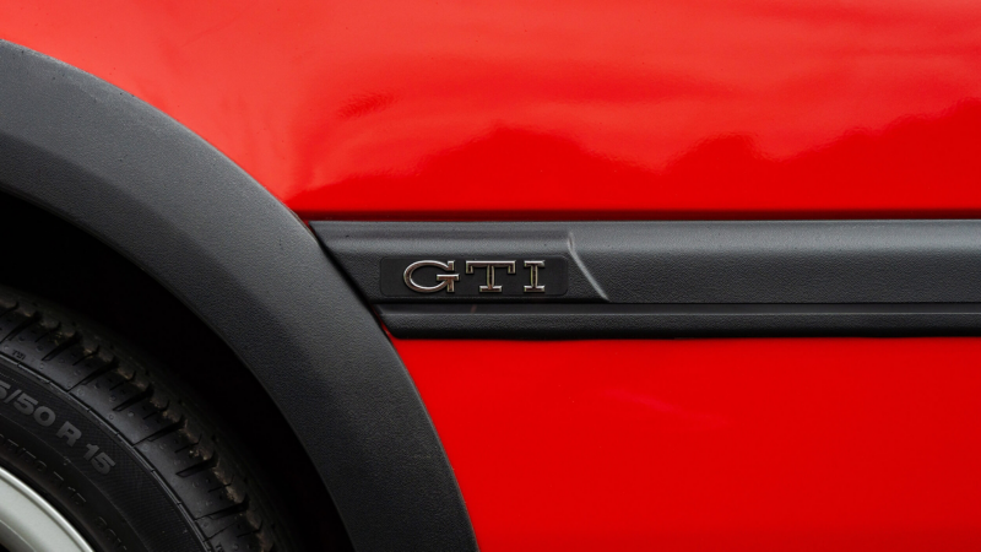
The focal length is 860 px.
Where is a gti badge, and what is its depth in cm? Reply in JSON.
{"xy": [470, 269], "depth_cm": 57.0}
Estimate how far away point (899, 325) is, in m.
0.57
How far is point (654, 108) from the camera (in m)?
0.55
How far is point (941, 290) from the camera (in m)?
0.57
